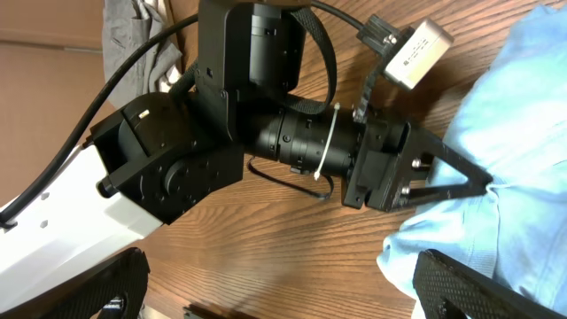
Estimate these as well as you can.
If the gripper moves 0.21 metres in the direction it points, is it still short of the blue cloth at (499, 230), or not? No.
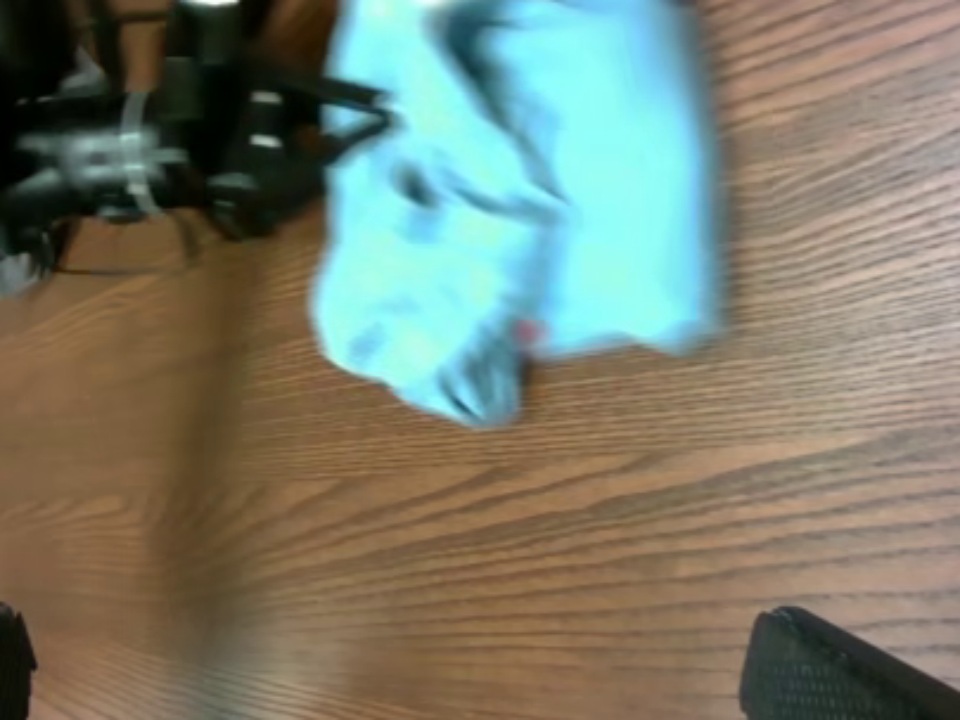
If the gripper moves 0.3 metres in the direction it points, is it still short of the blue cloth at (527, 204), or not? No.
